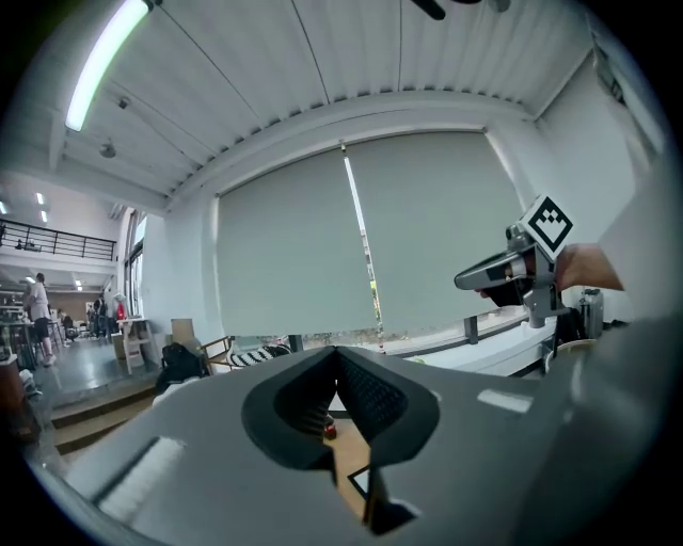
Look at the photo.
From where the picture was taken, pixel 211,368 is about 137.3 centimetres away.
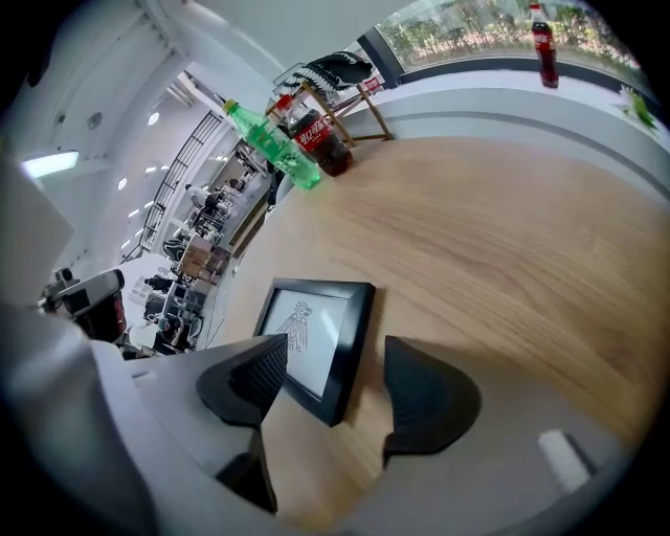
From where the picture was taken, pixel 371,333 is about 11.6 centimetres away.
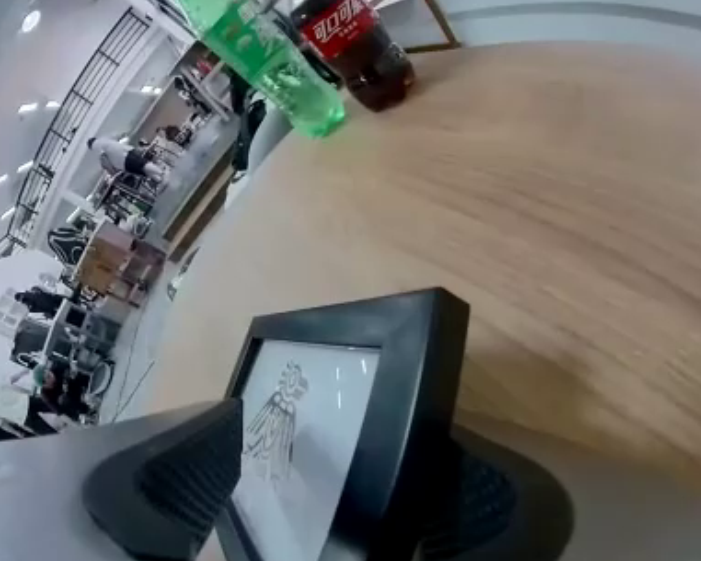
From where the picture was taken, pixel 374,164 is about 20.7 centimetres away.
